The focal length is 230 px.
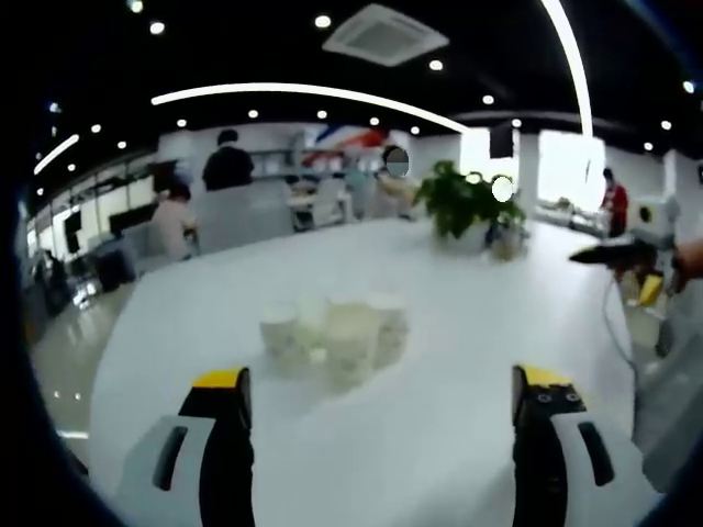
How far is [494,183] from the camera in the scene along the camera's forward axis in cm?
62.7

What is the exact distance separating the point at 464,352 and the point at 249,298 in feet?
1.435

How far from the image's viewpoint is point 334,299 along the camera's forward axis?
463mm

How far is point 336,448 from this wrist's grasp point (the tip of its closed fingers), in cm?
13.9

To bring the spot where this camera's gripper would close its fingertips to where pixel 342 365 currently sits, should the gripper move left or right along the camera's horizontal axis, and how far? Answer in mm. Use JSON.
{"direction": "left", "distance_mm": 34}

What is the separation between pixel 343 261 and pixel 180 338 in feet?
1.553

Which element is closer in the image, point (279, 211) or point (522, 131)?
point (279, 211)

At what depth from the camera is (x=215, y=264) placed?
0.674m

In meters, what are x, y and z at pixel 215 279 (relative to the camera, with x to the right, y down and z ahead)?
(-0.452, 0.028, 0.555)

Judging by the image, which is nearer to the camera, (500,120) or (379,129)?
(500,120)

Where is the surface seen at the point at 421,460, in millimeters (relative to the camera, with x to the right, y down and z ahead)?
(43, 179, 163)

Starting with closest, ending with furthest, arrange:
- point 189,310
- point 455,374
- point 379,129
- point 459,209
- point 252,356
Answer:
point 455,374 < point 252,356 < point 189,310 < point 459,209 < point 379,129

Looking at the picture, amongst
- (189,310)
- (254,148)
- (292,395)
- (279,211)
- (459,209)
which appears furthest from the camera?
(254,148)

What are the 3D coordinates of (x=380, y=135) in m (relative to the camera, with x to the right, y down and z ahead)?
(0.157, -3.727, 5.776)

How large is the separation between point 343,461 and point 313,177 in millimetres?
5502

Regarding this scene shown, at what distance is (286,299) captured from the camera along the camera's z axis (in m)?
0.461

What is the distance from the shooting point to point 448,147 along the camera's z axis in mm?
5742

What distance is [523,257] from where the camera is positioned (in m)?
0.701

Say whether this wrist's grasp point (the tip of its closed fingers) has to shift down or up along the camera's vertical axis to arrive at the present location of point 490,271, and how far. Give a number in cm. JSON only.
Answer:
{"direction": "up", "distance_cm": 4.5}

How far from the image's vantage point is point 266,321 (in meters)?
0.244

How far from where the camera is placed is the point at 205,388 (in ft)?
0.251

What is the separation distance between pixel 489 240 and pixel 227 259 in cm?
93.4

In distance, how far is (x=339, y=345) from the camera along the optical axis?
0.764 ft

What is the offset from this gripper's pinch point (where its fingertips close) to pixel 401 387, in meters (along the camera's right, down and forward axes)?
(0.035, 0.091, 0.133)

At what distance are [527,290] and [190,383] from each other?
2.246ft

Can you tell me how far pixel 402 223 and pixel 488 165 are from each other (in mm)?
5376
